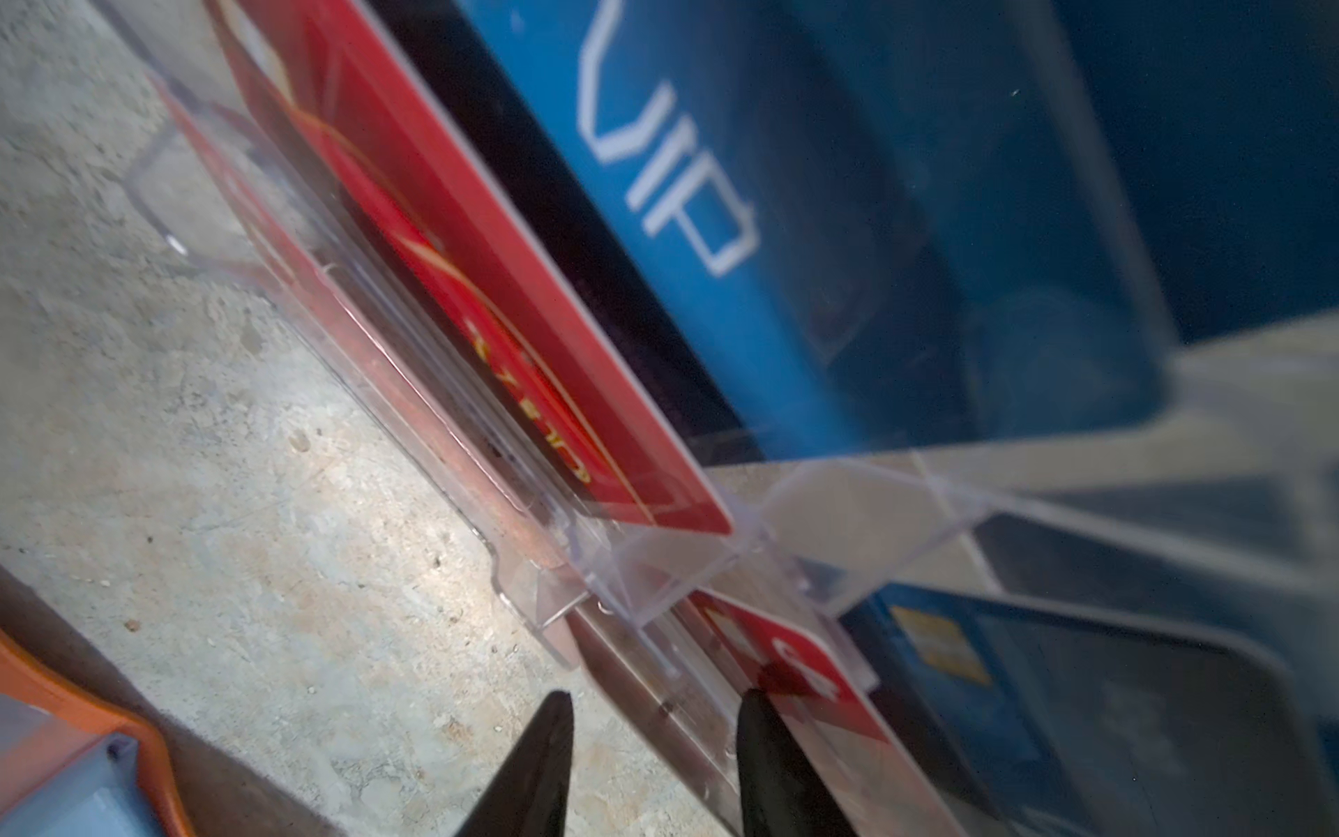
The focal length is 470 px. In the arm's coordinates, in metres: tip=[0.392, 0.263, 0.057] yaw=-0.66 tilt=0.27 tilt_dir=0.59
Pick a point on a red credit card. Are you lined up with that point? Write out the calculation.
Red credit card: at (341, 88)
Going straight down, the gripper lands at: (628, 611)
Offset right in the picture: about -0.033 m
Offset up in the picture: about 0.092 m
Picture right, in the arm's axes = (cos(yaw), sin(yaw)) = (cos(-0.66), sin(-0.66)) = (0.790, -0.613)
Picture up, in the arm's axes = (-sin(yaw), cos(yaw)) = (0.613, 0.790)
Move = offset right * picture right + offset up * picture up = -0.033 * (0.790, -0.613) + 0.092 * (0.613, 0.790) = (0.030, 0.093) m
New position = tip + move = (0.392, 0.263) + (0.030, 0.093) = (0.422, 0.356) m
Distance to move = sqrt(0.030^2 + 0.093^2) = 0.098 m
Lined up (within 0.02 m)? 0.098 >= 0.02, so no
